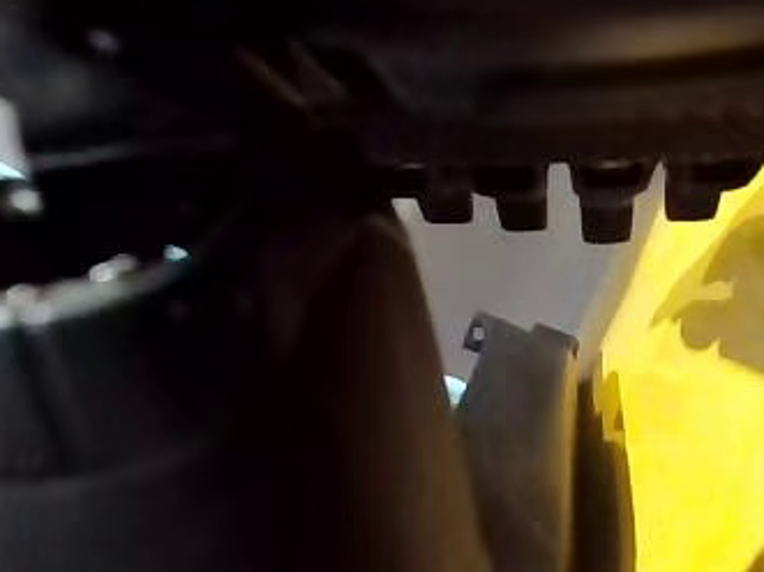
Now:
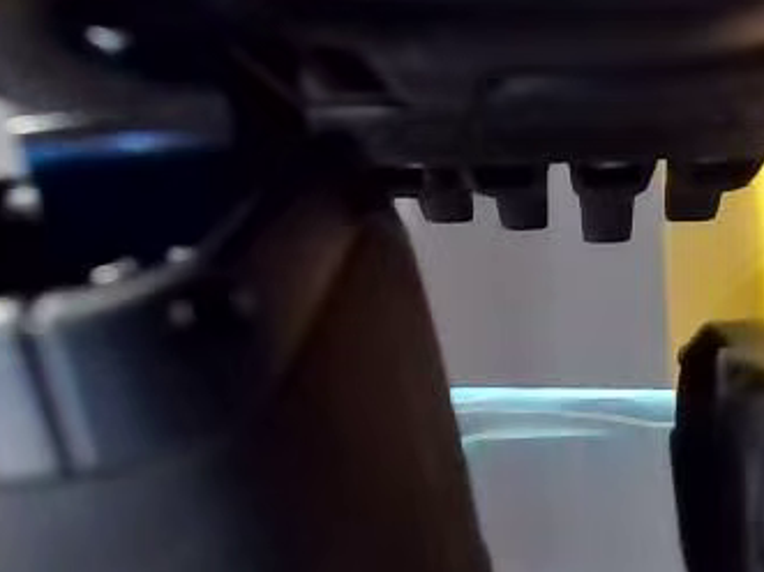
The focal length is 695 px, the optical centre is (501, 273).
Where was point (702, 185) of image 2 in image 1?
on the gripper
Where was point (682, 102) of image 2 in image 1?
on the gripper
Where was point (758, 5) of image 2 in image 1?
on the gripper
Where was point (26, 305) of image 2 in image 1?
on the gripper
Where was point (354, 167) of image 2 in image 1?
on the gripper
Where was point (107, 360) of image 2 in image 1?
on the gripper
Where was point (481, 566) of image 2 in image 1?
on the gripper
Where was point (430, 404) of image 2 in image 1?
on the gripper
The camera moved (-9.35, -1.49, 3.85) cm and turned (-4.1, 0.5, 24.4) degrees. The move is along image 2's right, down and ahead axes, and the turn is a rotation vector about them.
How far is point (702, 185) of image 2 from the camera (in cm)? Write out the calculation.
Match in image 1: it moves with the camera, so can't triangulate
Depth by eye ≈ 10.9 cm
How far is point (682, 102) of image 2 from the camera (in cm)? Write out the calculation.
Match in image 1: it moves with the camera, so can't triangulate
Depth by eye ≈ 6.0 cm
